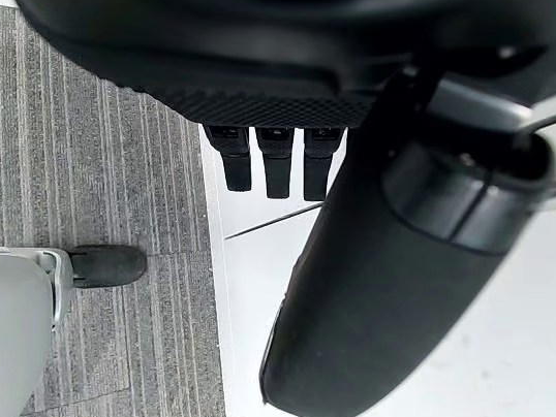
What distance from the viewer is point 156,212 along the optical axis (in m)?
0.585

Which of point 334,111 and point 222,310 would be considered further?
point 222,310

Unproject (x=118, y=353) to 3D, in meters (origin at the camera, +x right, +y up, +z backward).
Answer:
(-0.266, -0.244, -0.529)

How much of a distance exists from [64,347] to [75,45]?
596mm

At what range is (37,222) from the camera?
1.697 feet

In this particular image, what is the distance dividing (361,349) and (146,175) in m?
0.594

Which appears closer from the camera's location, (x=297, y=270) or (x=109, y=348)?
(x=297, y=270)

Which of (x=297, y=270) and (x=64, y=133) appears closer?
(x=297, y=270)

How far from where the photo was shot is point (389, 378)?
0.206ft

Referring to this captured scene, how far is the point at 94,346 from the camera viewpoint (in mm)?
519

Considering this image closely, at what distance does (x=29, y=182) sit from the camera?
0.522m

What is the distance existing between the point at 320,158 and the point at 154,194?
1.694ft

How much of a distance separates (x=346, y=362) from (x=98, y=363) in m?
0.591

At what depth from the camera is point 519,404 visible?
0.120 meters

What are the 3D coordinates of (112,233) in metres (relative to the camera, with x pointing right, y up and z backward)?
(-0.285, -0.045, -0.552)

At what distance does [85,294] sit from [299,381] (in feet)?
1.845

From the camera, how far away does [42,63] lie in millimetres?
551

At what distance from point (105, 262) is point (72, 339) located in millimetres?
130

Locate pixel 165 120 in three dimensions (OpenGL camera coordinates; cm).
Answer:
(-21.5, 17.0, -61.7)

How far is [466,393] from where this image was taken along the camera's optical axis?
14.0 cm

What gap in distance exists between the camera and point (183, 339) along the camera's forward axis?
1.863ft
